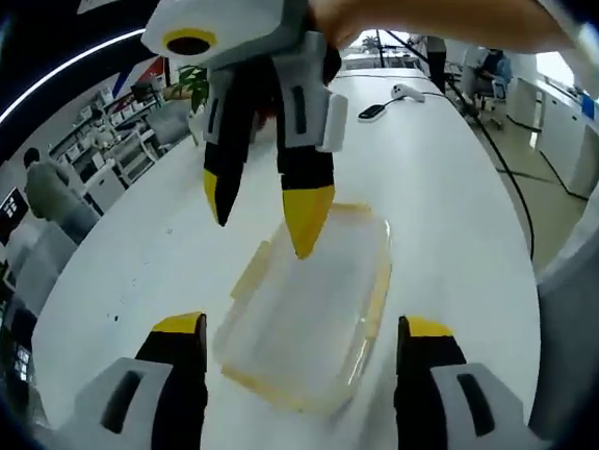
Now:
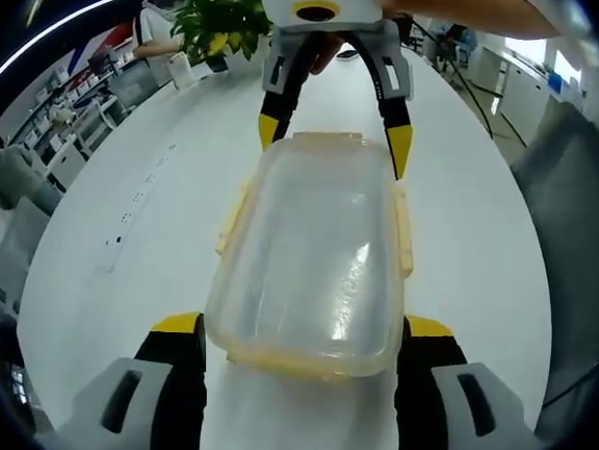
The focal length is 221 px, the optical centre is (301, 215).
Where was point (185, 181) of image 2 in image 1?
[171, 283]
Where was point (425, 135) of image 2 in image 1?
[436, 258]
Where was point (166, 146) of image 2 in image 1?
[168, 226]
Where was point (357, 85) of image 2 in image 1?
[370, 166]
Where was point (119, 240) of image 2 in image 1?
[118, 317]
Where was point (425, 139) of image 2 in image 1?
[434, 264]
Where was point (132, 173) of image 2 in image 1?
[137, 247]
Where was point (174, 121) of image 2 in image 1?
[182, 192]
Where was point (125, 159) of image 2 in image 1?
[136, 225]
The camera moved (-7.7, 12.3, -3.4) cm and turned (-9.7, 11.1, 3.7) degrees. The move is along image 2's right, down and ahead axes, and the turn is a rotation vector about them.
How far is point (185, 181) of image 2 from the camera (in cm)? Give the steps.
Match in image 1: (171, 283)
Lens distortion: too large to triangulate
Estimated depth ≈ 29.2 cm
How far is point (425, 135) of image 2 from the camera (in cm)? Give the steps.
Match in image 1: (436, 258)
Lens distortion: too large to triangulate
Estimated depth ≈ 28.1 cm
